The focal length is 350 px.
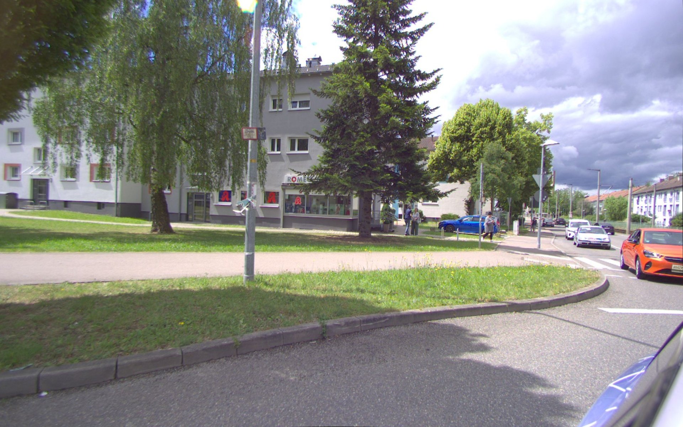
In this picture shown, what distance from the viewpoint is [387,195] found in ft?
62.7

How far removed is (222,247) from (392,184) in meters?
8.58

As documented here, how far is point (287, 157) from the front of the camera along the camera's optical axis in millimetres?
23347

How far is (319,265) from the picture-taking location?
26.8 ft

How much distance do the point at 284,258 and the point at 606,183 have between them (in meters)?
66.3

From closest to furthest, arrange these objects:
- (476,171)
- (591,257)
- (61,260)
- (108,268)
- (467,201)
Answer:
1. (108,268)
2. (61,260)
3. (591,257)
4. (476,171)
5. (467,201)

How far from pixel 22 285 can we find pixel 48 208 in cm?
2836

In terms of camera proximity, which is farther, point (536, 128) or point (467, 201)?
point (536, 128)

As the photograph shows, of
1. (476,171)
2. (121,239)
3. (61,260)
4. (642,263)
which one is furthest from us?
(476,171)

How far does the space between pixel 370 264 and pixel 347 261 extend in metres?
0.60

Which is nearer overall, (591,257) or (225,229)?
(591,257)

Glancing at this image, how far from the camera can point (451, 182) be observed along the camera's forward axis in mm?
45140

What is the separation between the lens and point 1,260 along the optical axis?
22.5 ft

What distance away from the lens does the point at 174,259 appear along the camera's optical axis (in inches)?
311

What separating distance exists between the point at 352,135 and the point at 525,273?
10.2 metres

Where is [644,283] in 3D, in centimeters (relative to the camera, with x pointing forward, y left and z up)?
(870, -759, -175)

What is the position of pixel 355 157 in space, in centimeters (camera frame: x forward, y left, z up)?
(1488, -80, 213)

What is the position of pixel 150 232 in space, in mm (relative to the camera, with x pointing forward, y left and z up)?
(15284, 8057, -953)

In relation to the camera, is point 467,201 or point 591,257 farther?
point 467,201

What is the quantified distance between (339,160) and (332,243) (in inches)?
194

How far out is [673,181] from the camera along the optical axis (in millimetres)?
79852

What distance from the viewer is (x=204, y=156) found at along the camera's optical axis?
1577cm

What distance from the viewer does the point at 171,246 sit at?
9688 millimetres
